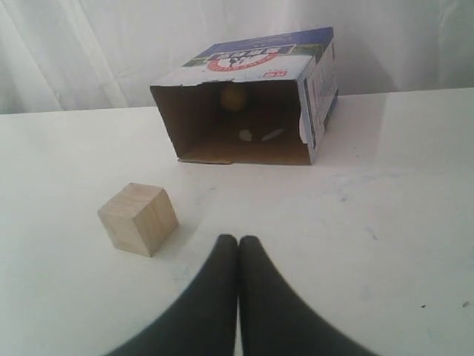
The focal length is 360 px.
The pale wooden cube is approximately 9.2 cm in width.
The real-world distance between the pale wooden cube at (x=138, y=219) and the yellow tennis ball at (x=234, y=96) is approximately 37.5 cm.
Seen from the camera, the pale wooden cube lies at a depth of 42.7 cm.
